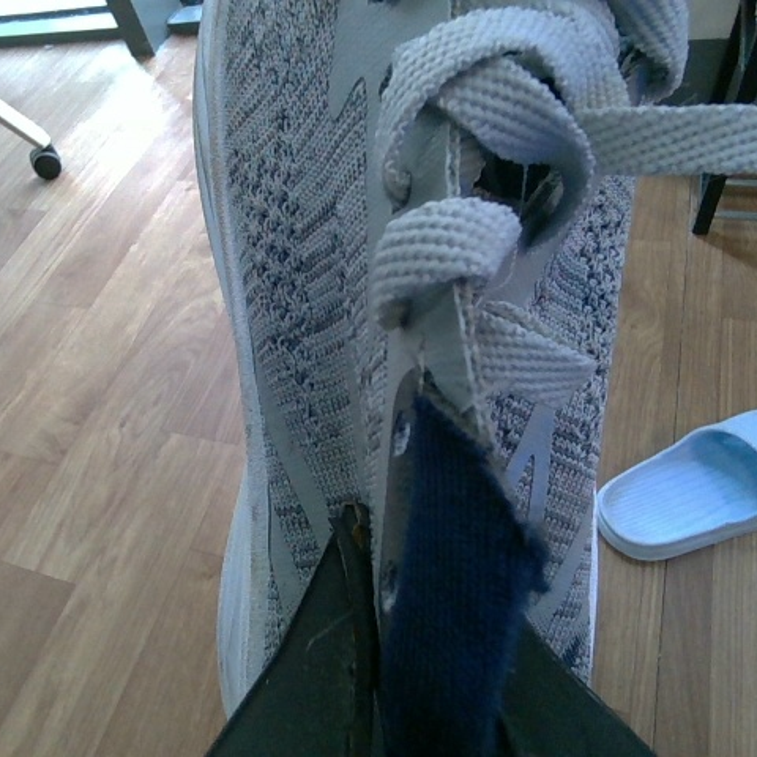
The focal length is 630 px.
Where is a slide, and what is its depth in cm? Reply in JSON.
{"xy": [713, 497], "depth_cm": 58.1}
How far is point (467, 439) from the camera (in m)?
0.06
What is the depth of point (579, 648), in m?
0.11
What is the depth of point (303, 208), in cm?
10.6
